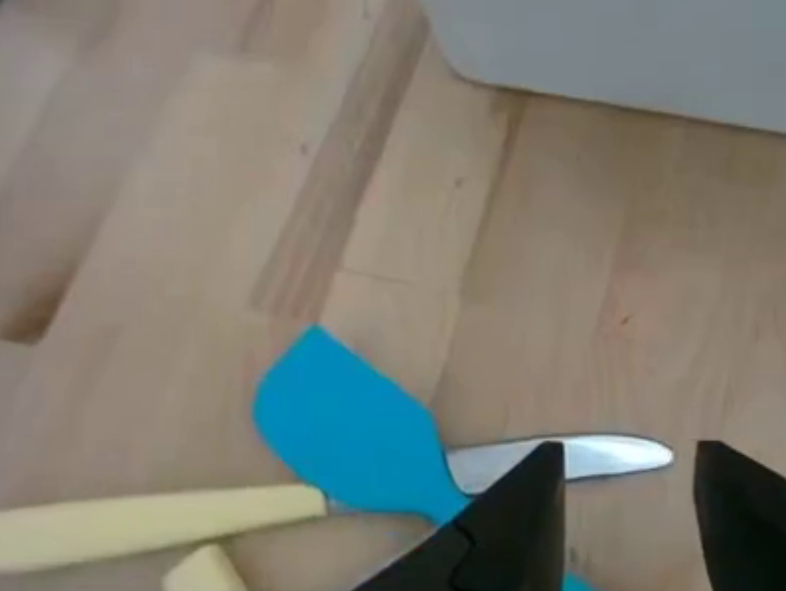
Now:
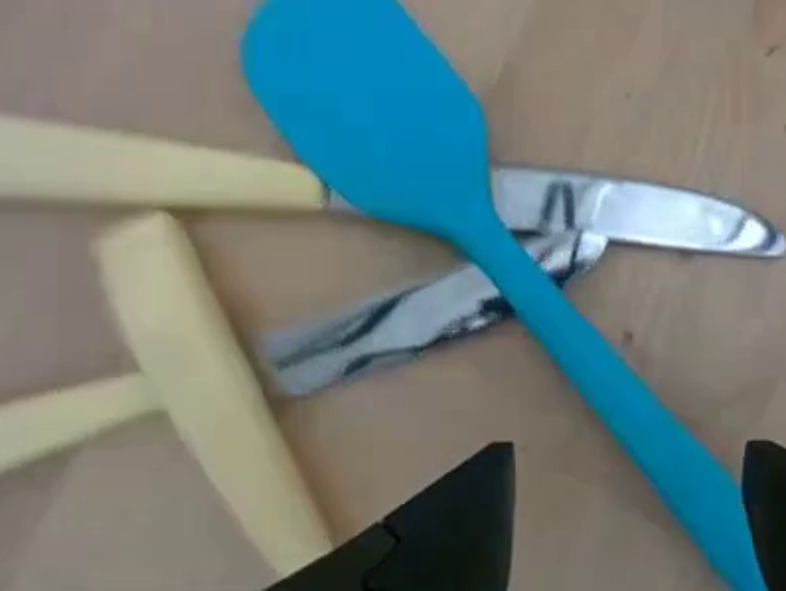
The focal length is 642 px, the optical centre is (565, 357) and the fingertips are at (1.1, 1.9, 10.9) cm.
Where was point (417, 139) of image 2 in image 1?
[387, 448]
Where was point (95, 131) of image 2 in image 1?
[158, 495]
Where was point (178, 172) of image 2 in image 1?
[217, 511]
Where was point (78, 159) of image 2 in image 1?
[147, 519]
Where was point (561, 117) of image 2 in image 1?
[489, 403]
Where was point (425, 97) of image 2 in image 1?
[388, 417]
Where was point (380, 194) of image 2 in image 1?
[366, 492]
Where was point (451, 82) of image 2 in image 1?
[402, 399]
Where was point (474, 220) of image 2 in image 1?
[437, 496]
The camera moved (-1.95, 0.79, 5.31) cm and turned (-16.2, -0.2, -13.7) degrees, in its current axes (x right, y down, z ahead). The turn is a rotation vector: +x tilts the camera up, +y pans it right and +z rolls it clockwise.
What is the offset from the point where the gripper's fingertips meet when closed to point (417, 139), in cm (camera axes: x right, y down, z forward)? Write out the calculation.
In image 1: (387, 448)
Lens distortion: small
With the camera's turn undone = (387, 448) rotated by (16.2, 0.2, 13.7) degrees = (393, 222)
Disparity in y = 222 - 139 = 83 px
Pixels from centre = 222 - 357 = -135 px
Depth = (focal length × move down - pixels from centre × move ahead) / disparity = (642 × 0.79 - (-135) × 5.31) / 83 = (507.18 - (-716.85)) / 83 = 1224.03 / 83 = 14.7 cm
Right of the camera = (x - centre x) × depth / focal length = (417 - 565) × 14.7 / 642 = -3.4 cm
Down from the camera = (y - centre y) × depth / focal length = (139 - 357) × 14.7 / 642 = -5.0 cm
From the fingertips = (right, down, depth) - fingertips = (-3.4, -5.0, 14.7) - (1.1, 1.9, 10.9) = (-4.5, -6.9, 3.8) cm
Would closing now pinch that exact spot? no
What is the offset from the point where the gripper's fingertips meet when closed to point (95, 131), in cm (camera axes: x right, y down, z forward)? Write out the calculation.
In image 1: (158, 495)
Lens distortion: small
With the camera's turn undone = (158, 495) rotated by (16.2, 0.2, 13.7) degrees = (161, 213)
Disparity in y = 213 - 131 = 82 px
Pixels from centre = 213 - 357 = -144 px
Depth = (focal length × move down - pixels from centre × move ahead) / disparity = (642 × 0.79 - (-144) × 5.31) / 82 = (507.18 - (-764.64)) / 82 = 1271.82 / 82 = 15.5 cm
Right of the camera ≈ -11.5 cm
Down from the camera ≈ -5.5 cm
From the fingertips = (right, down, depth) - fingertips = (-11.5, -5.5, 15.5) - (1.1, 1.9, 10.9) = (-12.6, -7.4, 4.6) cm
Would closing now pinch that exact spot? no
